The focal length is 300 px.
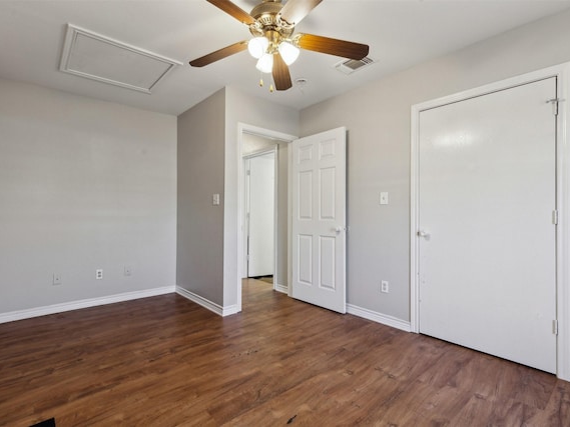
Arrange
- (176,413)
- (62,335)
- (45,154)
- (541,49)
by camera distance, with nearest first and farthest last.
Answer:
(176,413) → (541,49) → (62,335) → (45,154)

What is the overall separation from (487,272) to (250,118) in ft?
8.62

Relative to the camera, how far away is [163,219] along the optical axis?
3.88 metres

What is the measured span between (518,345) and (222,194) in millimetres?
2747

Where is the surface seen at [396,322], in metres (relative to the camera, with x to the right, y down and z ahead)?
(1.04, 1.03, 2.84)

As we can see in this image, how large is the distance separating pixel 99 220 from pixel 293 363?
2734 mm

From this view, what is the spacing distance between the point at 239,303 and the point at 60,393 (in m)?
1.72

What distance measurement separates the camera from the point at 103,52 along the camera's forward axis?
235 centimetres

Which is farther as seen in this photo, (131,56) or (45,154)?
(45,154)

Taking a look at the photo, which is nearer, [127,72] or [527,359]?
[527,359]

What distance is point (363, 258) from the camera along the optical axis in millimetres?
3115

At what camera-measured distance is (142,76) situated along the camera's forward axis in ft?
9.15

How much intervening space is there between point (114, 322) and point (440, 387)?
111 inches

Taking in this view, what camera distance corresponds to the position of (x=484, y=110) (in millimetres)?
2347

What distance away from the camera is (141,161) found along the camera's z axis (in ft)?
12.1

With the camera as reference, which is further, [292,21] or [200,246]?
[200,246]

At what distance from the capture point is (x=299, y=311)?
3.25 meters

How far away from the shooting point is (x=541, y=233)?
2108mm

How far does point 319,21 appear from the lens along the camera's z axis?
6.73 ft

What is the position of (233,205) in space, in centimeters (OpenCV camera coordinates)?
(-55, -9, 314)

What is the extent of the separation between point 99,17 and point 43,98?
5.43 feet

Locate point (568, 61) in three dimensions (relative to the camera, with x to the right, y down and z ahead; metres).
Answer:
(1.84, -0.99, 2.02)

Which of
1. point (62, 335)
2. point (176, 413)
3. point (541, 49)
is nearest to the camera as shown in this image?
point (176, 413)
